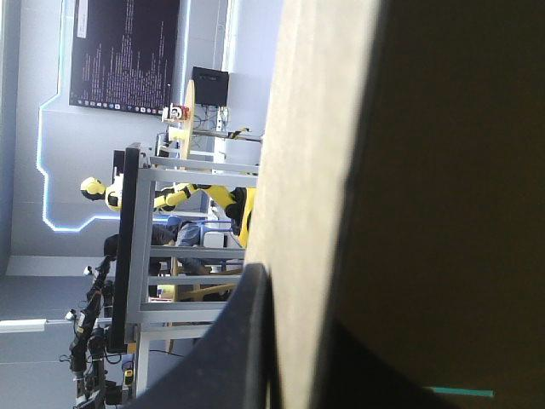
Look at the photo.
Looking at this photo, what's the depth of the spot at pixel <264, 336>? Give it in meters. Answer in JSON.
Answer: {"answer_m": 0.086}
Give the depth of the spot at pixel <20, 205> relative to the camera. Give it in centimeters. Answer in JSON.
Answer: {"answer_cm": 487.3}
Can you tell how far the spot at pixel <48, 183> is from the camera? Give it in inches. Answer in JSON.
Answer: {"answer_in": 192.7}
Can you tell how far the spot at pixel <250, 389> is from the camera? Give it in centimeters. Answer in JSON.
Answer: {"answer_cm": 6.3}
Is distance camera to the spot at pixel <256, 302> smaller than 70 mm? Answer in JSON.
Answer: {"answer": false}
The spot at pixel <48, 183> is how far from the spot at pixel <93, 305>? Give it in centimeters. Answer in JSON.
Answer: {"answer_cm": 351.3}
